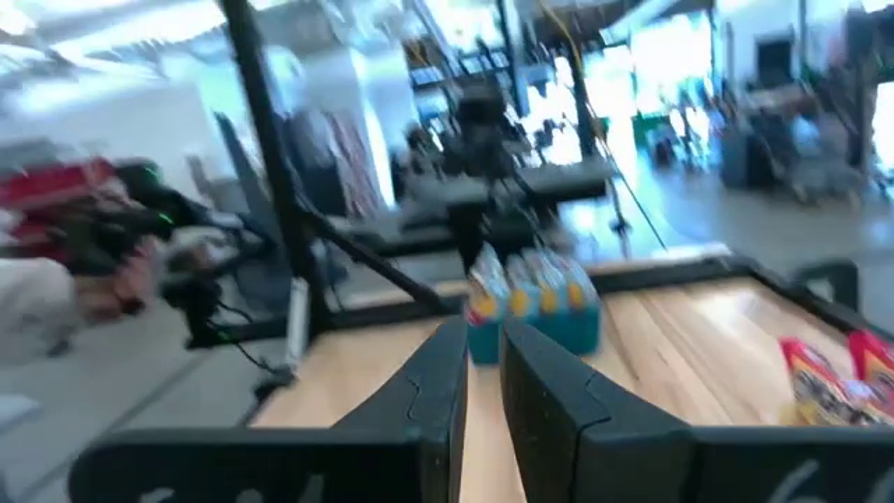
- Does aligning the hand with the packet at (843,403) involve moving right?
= Yes
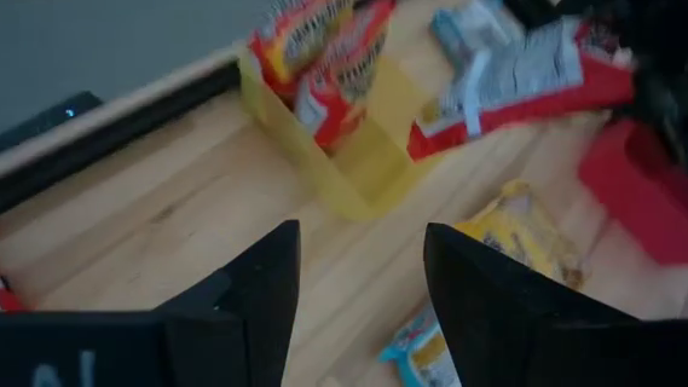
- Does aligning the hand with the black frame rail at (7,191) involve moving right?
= No
